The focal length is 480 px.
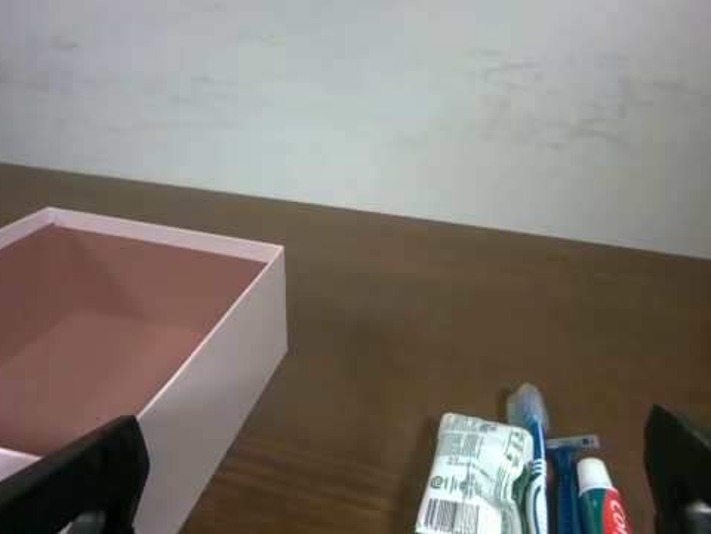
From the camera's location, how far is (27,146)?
0.707 m

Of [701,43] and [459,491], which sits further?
[701,43]

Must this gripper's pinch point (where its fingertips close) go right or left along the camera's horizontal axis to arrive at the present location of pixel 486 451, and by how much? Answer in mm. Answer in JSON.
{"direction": "right", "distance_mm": 69}

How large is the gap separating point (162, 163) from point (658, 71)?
618 mm

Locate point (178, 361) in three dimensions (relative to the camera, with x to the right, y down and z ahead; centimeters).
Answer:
(-13.2, 7.1, 36.7)

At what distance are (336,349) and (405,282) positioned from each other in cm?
12.6

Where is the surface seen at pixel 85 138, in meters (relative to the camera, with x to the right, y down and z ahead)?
(-0.374, -0.178, 0.680)

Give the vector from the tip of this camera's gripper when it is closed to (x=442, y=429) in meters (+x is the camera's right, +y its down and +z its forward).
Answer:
(0.048, 0.062, 0.189)

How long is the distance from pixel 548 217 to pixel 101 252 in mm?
489

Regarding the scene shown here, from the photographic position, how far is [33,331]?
0.376 meters

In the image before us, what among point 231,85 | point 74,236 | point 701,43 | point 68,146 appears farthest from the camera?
point 68,146

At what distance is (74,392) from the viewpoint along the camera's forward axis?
0.334 m

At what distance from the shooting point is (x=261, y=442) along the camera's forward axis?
304mm

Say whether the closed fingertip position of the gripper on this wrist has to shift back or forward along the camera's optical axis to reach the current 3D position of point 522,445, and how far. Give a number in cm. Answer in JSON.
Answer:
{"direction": "forward", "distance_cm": 17.6}

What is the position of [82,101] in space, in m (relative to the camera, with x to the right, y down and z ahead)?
(-0.365, -0.222, 0.655)

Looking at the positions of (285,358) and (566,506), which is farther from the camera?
(285,358)

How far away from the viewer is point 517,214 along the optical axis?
59.6cm

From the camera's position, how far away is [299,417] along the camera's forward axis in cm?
32.4

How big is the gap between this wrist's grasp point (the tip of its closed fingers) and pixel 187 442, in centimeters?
18.8

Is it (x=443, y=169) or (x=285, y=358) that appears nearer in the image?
(x=285, y=358)

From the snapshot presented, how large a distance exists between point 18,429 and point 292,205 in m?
0.405

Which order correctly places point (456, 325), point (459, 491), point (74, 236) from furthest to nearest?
point (456, 325) > point (74, 236) > point (459, 491)

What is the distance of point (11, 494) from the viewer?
6.5cm

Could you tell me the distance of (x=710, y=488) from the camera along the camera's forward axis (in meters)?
0.067

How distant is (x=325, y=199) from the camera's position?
64.4cm

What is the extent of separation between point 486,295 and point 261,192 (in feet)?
1.128

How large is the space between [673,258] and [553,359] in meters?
0.298
